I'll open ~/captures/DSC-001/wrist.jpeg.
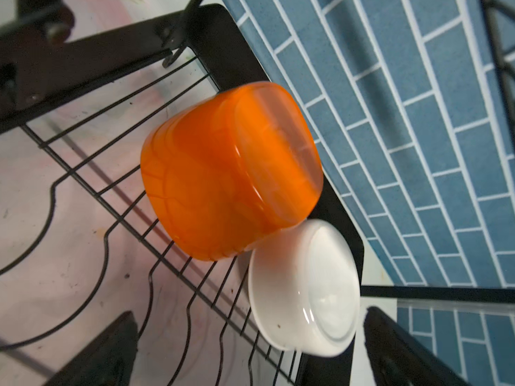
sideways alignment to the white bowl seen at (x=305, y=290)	43 millimetres to the right
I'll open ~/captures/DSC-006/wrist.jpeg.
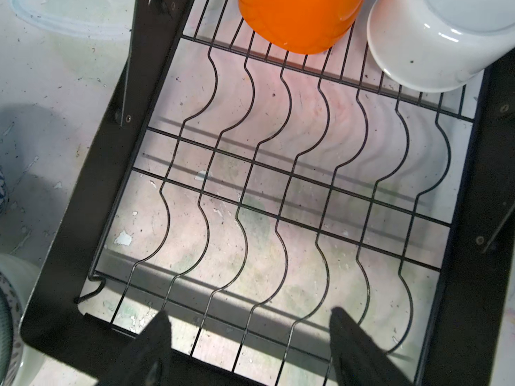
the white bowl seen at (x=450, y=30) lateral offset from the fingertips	138 millimetres to the right
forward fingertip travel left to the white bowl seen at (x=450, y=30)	126 millimetres
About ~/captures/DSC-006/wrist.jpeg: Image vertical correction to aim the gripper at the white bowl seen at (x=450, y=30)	Up
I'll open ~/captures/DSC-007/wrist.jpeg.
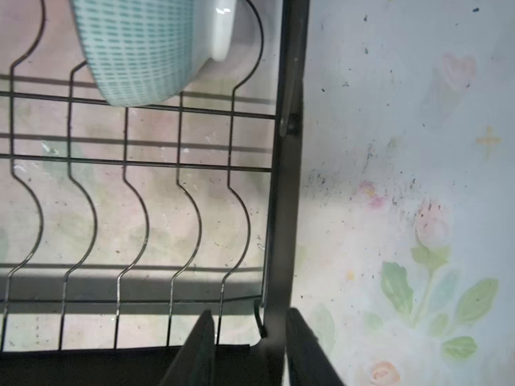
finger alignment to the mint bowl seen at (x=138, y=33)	43 millimetres to the left, then 96 millimetres up
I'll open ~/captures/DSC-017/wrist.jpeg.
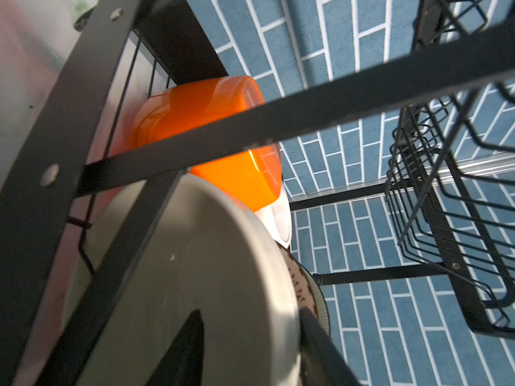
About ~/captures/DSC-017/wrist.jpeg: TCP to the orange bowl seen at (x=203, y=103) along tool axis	106 millimetres
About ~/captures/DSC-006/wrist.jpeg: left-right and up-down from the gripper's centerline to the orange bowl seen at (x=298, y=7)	40 millimetres to the right, then 122 millimetres up
